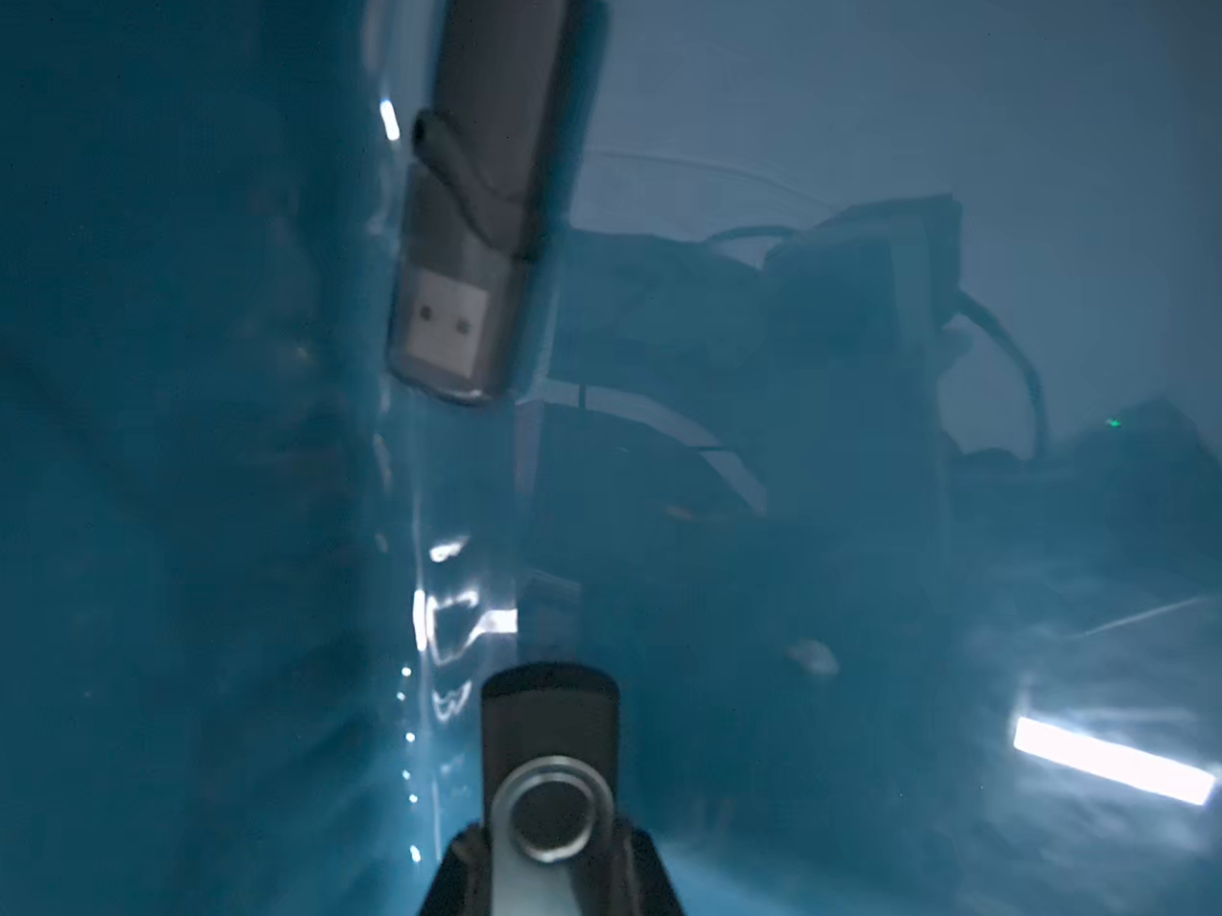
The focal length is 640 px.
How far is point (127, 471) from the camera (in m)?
0.072
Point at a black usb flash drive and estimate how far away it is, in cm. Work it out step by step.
Position in the image: (484, 133)
Opposite edges: (413, 161), (546, 182)
Size in pixels = √((546 − 413)² + (182 − 161)²) = 135 px
Physical size ≈ 1.8 cm
Depth = focal length × physical size ÷ size in pixels = 640 × 1.8 ÷ 135 = 8.5 cm
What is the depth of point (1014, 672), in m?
0.079
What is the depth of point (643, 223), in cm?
8.2
